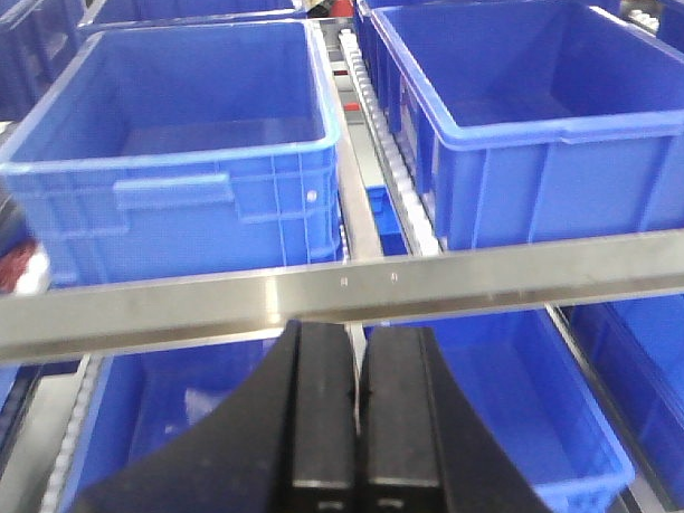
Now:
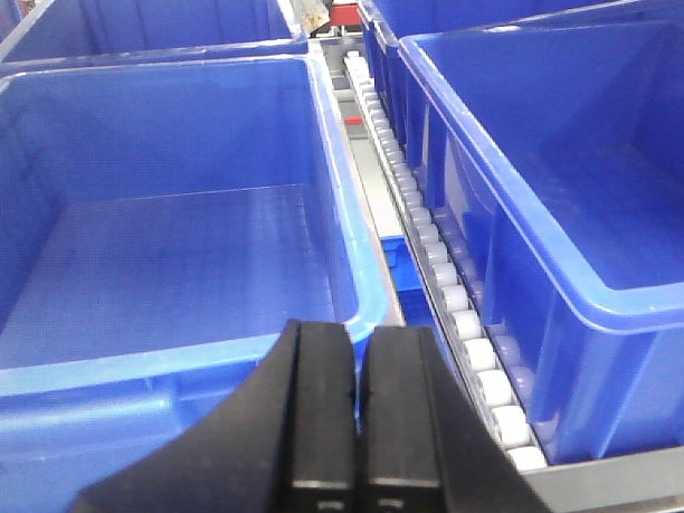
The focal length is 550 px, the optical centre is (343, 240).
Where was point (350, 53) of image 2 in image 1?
[343, 30]
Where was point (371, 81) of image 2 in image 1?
[359, 51]
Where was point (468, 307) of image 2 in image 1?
[411, 189]
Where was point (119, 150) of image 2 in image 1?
[171, 88]
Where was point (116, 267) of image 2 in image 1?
hidden
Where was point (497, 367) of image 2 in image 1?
[425, 218]
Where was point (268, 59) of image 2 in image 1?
[277, 22]
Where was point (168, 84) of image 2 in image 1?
[207, 39]
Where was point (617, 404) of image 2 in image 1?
[476, 206]
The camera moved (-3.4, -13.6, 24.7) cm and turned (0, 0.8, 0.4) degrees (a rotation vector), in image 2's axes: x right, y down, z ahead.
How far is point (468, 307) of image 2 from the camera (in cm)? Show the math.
Same point in image 1: (411, 189)
Lens distortion: small
Corrected for the turn = (411, 189) rotated by (0, -0.8, -0.4) degrees = (403, 189)
Disparity in y = 189 - 307 = -118 px
Pixels from centre = 189 - 240 = -51 px
Depth = (focal length × move down - pixels from centre × move ahead) / disparity = (550 × (-13.6) - (-51) × 24.7) / (-118) = (-7480 - (-1259.7)) / (-118) = -6220.3 / (-118) = 52.7 cm
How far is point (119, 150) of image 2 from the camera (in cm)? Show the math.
Same point in image 1: (171, 88)
Lens distortion: small
Corrected for the turn = (171, 88) rotated by (0, -0.8, -0.4) degrees = (161, 89)
Disparity in y = 89 - 150 = -61 px
Pixels from centre = 89 - 240 = -151 px
Depth = (focal length × move down - pixels from centre × move ahead) / disparity = (550 × (-13.6) - (-151) × 24.7) / (-61) = (-7480 - (-3729.7)) / (-61) = -3750.3 / (-61) = 61.5 cm
